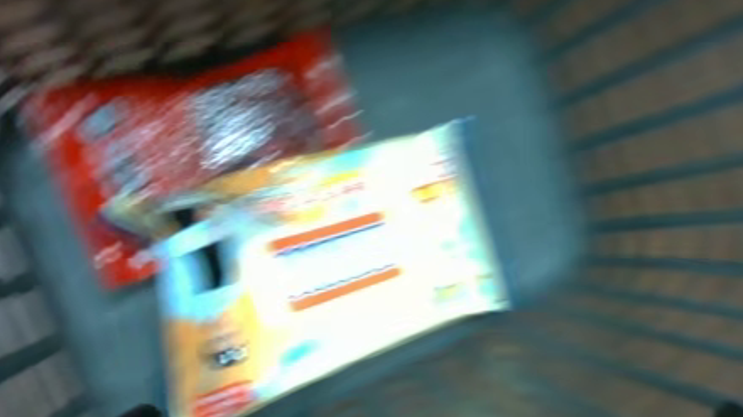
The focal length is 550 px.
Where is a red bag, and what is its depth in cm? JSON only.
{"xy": [141, 135], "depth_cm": 29.6}
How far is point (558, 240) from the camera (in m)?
0.413
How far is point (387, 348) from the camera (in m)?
0.354
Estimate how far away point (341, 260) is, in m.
0.341
